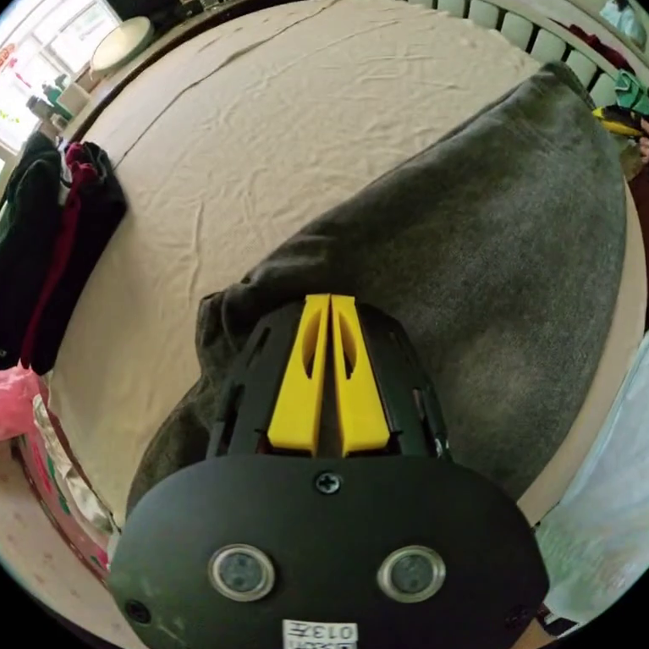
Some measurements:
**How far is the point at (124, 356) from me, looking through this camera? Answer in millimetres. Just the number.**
231

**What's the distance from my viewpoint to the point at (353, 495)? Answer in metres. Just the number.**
0.048

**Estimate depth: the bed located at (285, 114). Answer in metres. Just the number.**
0.224

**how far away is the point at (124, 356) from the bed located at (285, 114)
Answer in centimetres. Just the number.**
36.2

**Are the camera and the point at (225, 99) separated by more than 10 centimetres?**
Yes.

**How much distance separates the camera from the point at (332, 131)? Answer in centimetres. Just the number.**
21.1

